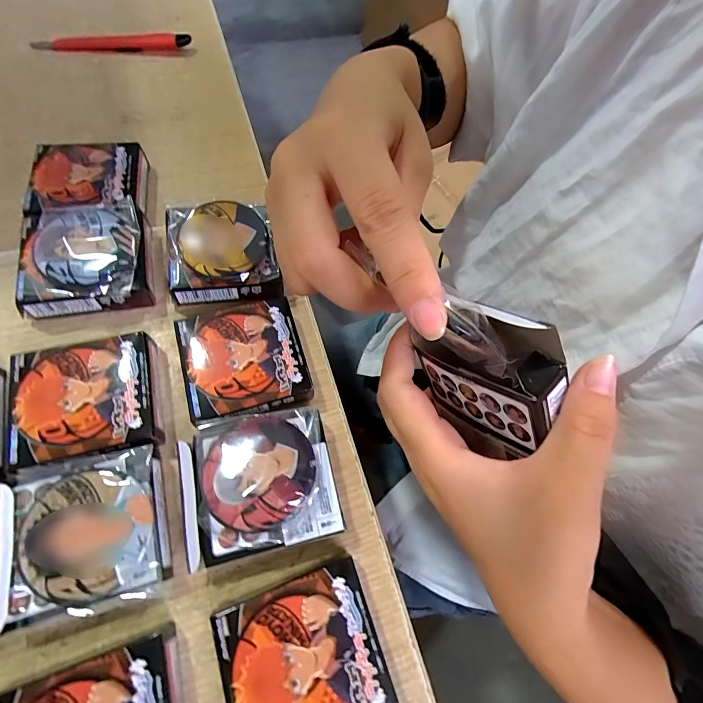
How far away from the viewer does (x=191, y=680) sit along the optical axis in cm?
18.0

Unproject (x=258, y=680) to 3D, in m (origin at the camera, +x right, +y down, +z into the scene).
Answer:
(-0.041, 0.144, 0.164)

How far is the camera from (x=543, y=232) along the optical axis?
23.6cm

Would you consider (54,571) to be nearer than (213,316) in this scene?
Yes

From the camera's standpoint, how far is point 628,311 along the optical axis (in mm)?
192

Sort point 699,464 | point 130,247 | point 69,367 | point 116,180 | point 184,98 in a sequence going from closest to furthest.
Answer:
point 699,464
point 69,367
point 130,247
point 116,180
point 184,98

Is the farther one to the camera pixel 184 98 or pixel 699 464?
pixel 184 98

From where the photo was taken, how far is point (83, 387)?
20.7 cm

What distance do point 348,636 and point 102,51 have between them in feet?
1.71

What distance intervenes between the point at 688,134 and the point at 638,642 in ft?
0.72

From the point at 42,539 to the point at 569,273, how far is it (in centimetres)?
30.3

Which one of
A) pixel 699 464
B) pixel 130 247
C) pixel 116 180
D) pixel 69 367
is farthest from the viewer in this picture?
pixel 116 180

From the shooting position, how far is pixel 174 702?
16.3 centimetres

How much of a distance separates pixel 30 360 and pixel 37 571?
4.34 inches

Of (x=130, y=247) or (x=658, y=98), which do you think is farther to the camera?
(x=130, y=247)

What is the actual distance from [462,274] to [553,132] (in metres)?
0.11

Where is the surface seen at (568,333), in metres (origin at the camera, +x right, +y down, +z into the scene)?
(0.128, -0.011, 0.223)

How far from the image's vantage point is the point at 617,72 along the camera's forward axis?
0.658 ft

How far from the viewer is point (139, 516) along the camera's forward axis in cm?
17.8

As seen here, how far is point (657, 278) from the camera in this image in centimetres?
17.8

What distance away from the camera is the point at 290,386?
22.0cm

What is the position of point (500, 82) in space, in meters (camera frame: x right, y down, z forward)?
(0.098, -0.177, 0.247)

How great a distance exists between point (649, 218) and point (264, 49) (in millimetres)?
1911
